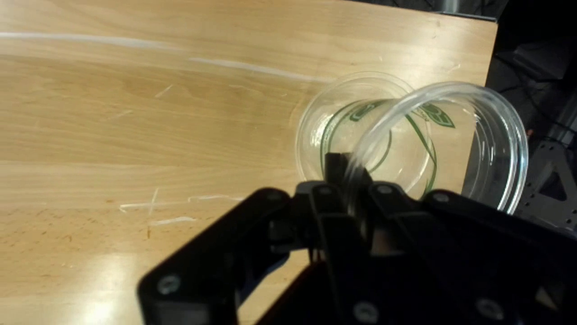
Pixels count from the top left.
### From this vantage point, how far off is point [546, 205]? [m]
1.319 metres

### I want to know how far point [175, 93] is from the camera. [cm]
29.1 centimetres

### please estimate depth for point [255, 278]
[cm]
10.7 centimetres

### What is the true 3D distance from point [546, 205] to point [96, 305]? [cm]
157.0 centimetres

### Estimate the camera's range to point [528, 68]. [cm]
127.9 centimetres

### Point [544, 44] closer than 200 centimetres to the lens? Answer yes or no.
Yes

